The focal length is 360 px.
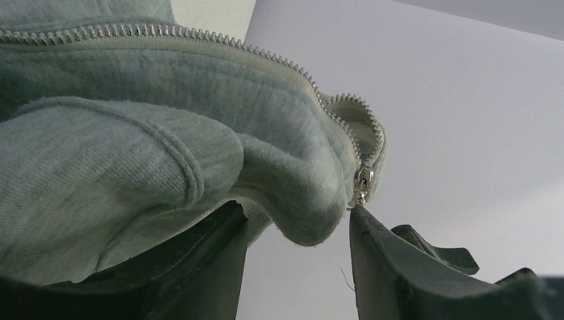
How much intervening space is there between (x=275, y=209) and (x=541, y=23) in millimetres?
898

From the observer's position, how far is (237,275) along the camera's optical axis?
0.439ft

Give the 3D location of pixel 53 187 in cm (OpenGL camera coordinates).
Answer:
(-5.7, -0.7, -9.3)

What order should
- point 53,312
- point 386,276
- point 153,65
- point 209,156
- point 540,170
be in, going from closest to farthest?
point 53,312
point 386,276
point 209,156
point 153,65
point 540,170

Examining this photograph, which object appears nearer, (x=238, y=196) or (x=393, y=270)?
(x=393, y=270)

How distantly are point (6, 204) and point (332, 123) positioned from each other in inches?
4.26

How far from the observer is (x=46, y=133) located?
0.321 ft

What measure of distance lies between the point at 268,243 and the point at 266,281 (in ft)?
0.241

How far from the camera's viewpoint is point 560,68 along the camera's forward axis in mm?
780

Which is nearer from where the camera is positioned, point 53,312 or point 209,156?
point 53,312

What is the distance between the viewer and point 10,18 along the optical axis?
0.497 ft

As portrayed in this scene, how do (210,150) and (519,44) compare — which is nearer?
(210,150)

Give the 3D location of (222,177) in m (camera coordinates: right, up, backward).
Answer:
(-0.019, -0.006, -0.118)

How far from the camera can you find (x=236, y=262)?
13.1cm

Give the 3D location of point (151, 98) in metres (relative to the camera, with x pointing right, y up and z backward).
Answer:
(-0.051, 0.024, -0.146)

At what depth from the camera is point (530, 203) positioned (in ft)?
2.387

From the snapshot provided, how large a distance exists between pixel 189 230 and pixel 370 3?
858 mm

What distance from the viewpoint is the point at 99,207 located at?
0.364 ft

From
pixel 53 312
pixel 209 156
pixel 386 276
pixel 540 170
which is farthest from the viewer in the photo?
pixel 540 170

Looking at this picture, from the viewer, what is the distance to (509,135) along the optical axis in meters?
0.757

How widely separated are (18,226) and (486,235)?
80.6cm

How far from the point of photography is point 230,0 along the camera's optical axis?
62.6 cm

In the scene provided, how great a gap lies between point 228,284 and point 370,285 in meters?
0.052
